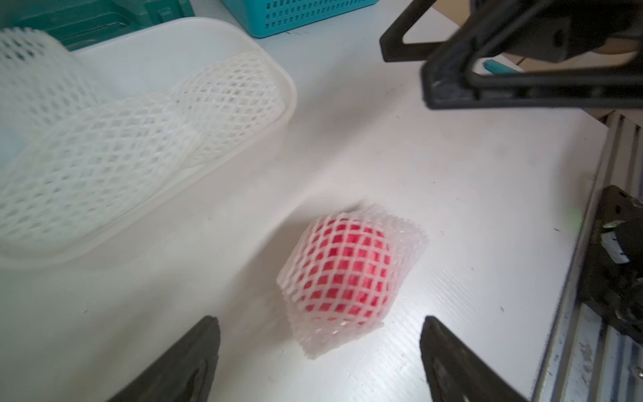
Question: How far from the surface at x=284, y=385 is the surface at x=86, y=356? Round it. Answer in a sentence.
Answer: From the surface at x=86, y=356 to the surface at x=284, y=385 it is 6 inches.

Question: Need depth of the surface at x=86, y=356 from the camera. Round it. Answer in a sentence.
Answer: Along the camera's viewing axis, the surface at x=86, y=356 is 6 inches out.

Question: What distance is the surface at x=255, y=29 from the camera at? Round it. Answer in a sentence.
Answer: Measured from the camera, the surface at x=255, y=29 is 13 inches away.

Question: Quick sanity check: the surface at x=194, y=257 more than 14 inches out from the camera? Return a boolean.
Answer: false

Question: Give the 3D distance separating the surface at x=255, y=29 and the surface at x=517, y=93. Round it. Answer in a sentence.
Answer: The 3D distance between the surface at x=255, y=29 and the surface at x=517, y=93 comes to 14 inches.

